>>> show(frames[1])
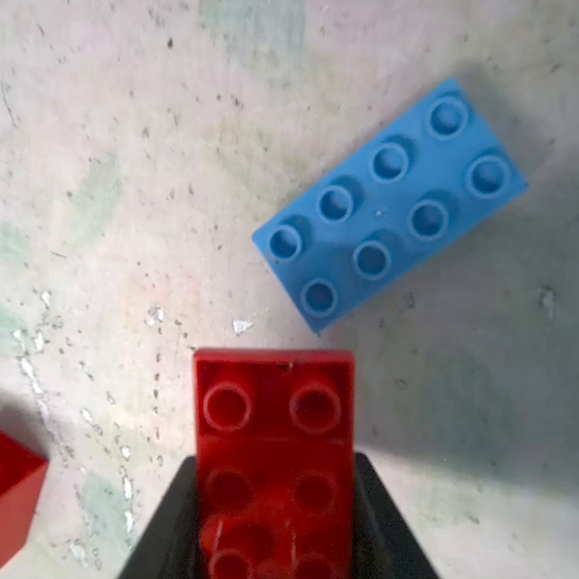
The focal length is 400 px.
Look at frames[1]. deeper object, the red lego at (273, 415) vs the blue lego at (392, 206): the blue lego
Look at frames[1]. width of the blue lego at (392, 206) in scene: 3 centimetres
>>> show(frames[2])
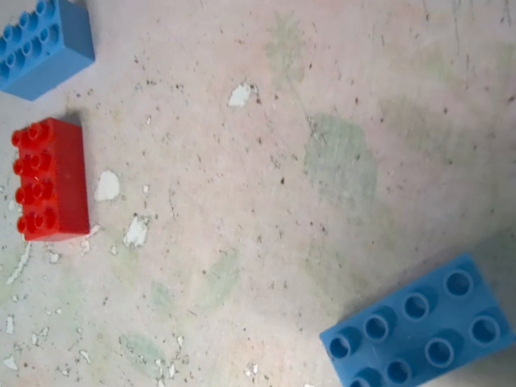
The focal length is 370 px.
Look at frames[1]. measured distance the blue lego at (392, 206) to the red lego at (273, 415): 6 centimetres
